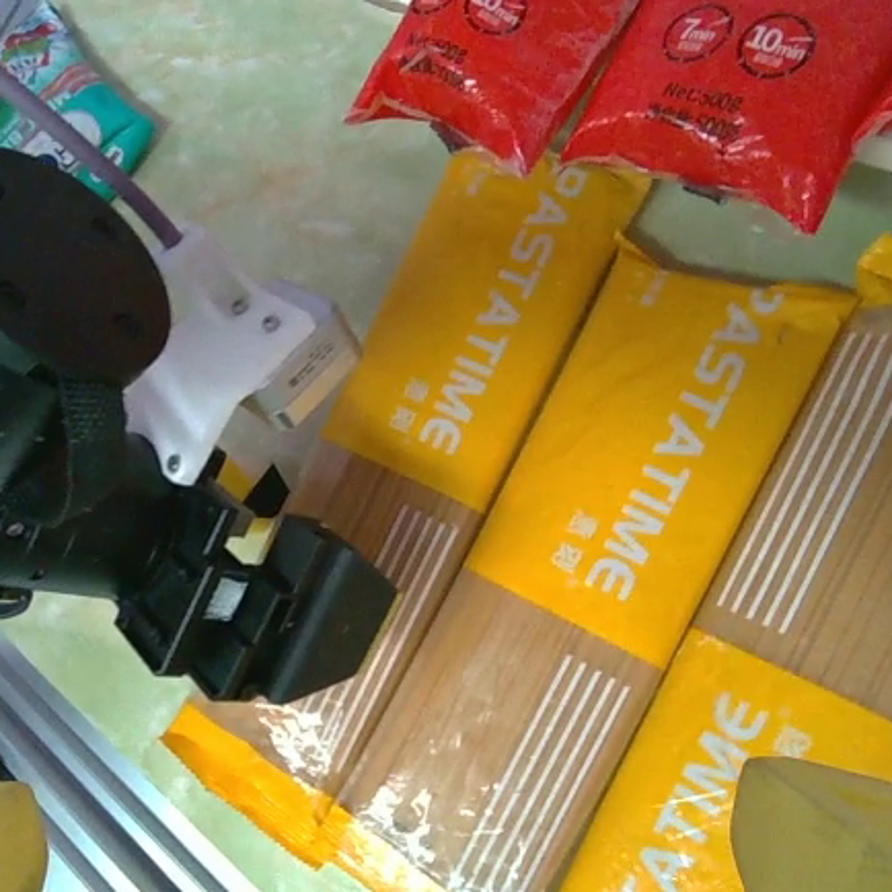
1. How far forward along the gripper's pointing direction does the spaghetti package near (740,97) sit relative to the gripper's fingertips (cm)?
The spaghetti package near (740,97) is 20 cm ahead.
